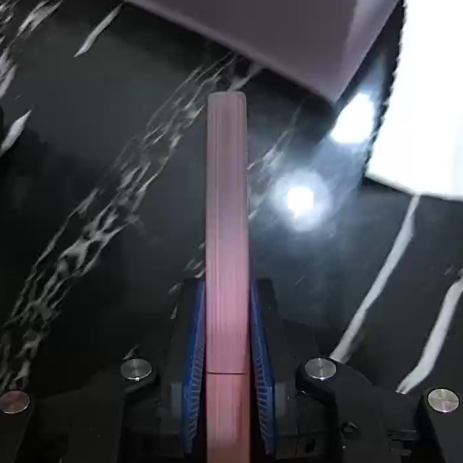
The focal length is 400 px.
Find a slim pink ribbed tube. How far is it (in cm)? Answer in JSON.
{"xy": [226, 370], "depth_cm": 10.7}
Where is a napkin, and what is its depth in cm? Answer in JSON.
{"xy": [451, 137], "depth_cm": 13.2}
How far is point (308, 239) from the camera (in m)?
0.132
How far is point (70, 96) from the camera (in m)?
0.159
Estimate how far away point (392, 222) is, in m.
0.130
